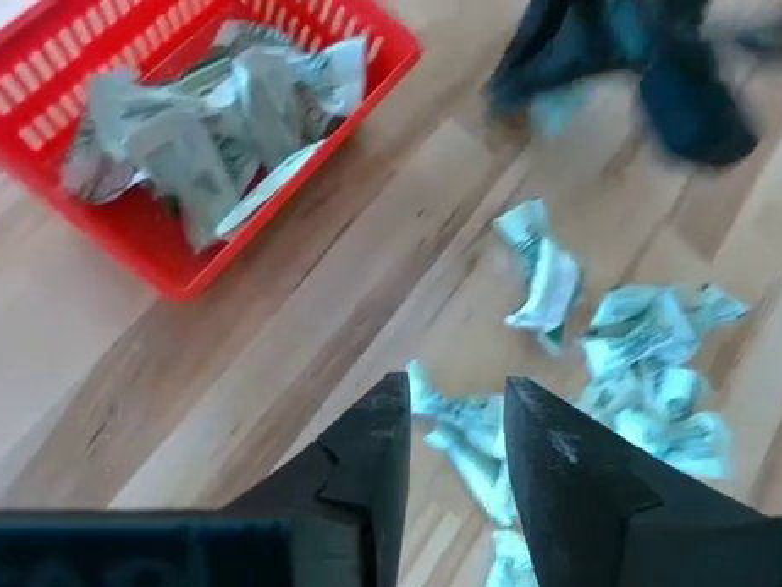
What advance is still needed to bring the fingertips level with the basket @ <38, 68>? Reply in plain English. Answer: Ignoring sideways offset, the basket @ <38, 68> is ahead of the fingertips along the tool axis by 132 mm.
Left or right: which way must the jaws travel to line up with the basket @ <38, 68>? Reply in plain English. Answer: To center on the basket @ <38, 68>, the arm must translate left.
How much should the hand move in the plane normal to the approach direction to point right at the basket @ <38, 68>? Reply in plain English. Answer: To line the gripper up with the basket @ <38, 68> in its own frame, it should move 156 mm to the left and 72 mm up.
